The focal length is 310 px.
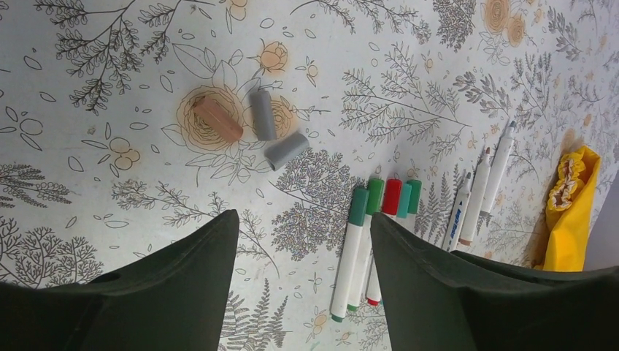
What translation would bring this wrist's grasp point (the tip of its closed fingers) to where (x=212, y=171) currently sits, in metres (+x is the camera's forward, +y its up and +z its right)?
(0.048, 0.023, -0.060)

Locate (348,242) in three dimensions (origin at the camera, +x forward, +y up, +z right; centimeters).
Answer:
(26.2, -5.3, 3.1)

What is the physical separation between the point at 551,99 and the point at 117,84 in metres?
0.47

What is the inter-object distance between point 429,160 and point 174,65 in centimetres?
23.2

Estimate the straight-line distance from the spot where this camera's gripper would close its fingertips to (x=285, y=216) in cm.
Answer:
8.6

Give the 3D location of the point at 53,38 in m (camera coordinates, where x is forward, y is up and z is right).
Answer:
(0.144, 0.065, -0.120)

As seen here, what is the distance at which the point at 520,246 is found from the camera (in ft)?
1.48

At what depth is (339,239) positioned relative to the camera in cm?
26.5

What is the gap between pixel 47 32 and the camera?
5.61 inches

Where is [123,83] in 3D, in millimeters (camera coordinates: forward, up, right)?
(162, 50, -98)

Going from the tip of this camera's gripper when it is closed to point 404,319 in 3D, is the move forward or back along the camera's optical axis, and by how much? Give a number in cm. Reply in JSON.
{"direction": "back", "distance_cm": 5.1}

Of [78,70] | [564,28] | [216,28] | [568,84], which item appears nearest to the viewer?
[78,70]

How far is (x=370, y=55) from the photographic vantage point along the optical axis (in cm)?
23.5

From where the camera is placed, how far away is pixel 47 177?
0.511 ft

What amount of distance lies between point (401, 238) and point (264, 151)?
0.13 m

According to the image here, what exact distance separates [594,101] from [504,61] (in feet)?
0.83

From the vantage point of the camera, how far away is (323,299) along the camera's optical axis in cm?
27.5

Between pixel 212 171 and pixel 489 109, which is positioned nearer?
pixel 212 171

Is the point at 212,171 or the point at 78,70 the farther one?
the point at 212,171

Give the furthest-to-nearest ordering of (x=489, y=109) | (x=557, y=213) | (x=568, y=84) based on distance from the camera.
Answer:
(x=557, y=213) > (x=568, y=84) > (x=489, y=109)

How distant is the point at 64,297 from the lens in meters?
0.04

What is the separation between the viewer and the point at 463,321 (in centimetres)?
6.1

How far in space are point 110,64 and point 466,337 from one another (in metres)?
0.19

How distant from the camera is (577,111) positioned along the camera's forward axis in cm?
43.3

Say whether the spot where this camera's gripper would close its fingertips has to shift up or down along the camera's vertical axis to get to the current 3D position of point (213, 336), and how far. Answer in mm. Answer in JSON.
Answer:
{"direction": "down", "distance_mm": 37}

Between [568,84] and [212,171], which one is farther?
[568,84]

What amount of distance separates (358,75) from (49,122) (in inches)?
7.47
